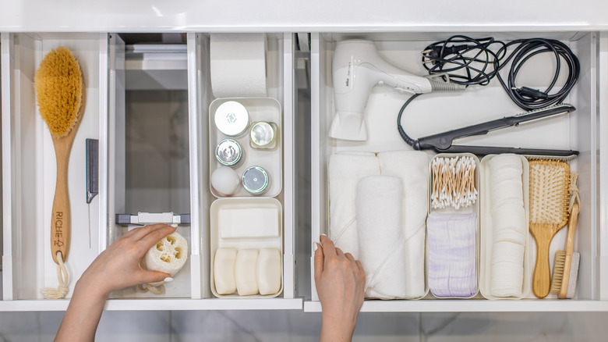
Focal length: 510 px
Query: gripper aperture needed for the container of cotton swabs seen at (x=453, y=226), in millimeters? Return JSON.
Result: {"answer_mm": 82}
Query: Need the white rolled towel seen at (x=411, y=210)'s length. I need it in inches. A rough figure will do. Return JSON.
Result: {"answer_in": 9}
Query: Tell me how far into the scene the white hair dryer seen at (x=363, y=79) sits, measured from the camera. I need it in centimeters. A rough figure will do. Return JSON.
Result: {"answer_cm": 83}
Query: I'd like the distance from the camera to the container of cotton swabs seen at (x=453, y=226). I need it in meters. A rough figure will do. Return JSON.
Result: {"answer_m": 0.80}
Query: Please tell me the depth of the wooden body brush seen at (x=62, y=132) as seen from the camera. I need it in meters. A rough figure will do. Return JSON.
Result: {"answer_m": 0.83}
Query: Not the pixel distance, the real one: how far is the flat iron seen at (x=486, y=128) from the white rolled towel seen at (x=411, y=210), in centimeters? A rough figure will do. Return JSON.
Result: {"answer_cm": 19}
